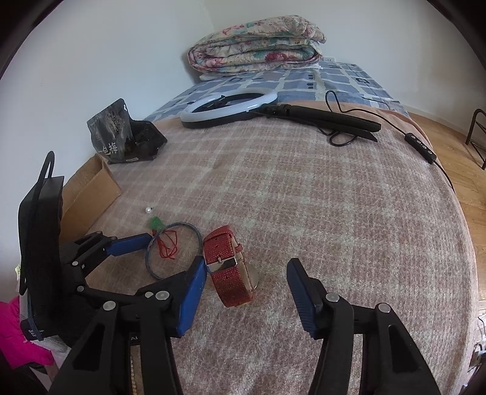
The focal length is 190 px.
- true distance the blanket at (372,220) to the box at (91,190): 39cm
